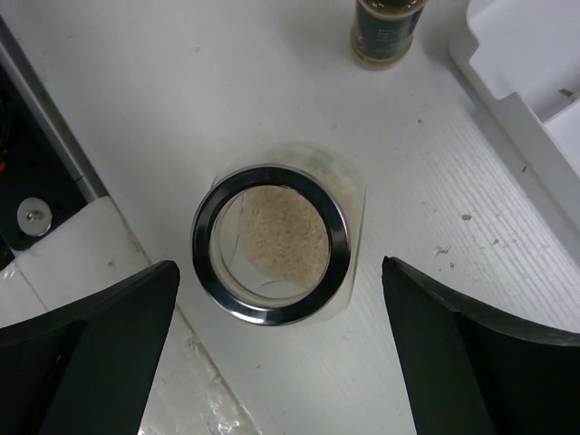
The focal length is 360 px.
<question>Lateral offset, tool tip to the spice bottle at pixel [381, 35]?</question>
<answer>right 53 mm</answer>
<question>How far is it, along the gripper's heading, from the fingertips to the spice bottle at pixel [381, 35]?</question>
<answer>111 mm</answer>
